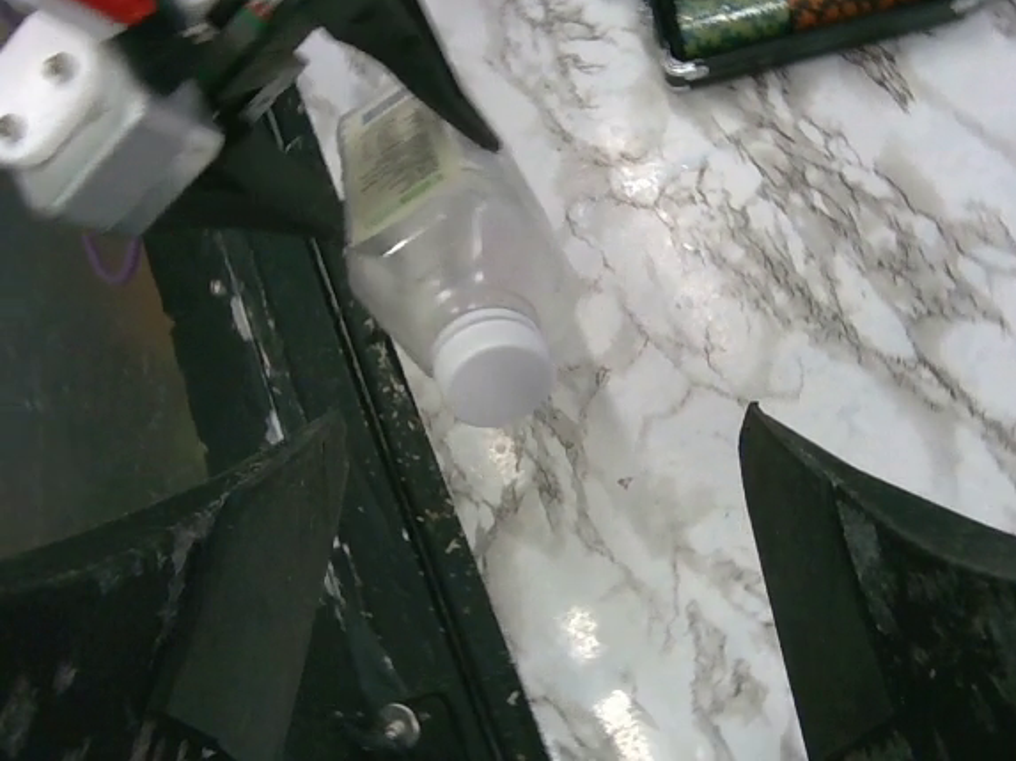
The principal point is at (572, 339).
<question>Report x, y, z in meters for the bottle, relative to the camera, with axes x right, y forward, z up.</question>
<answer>(-0.042, 0.249, 0.028)</answer>
